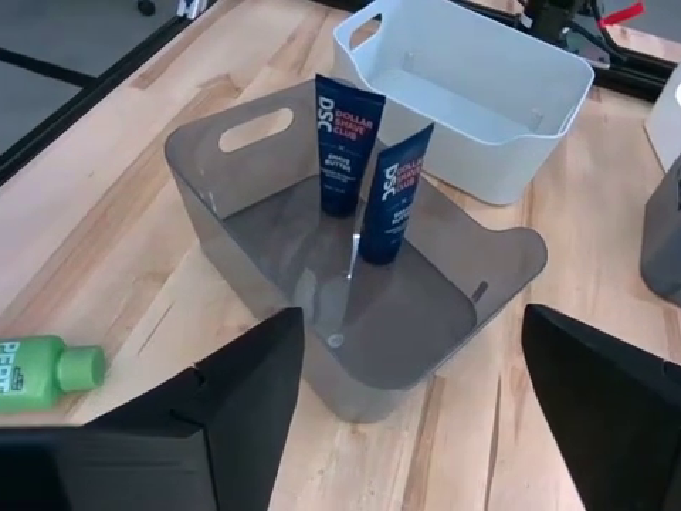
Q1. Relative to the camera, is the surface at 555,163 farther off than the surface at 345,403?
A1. Yep.

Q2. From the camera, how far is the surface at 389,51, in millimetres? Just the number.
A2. 447

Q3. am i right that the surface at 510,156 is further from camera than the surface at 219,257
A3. Yep.

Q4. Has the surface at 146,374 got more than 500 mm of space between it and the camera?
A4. Nope.

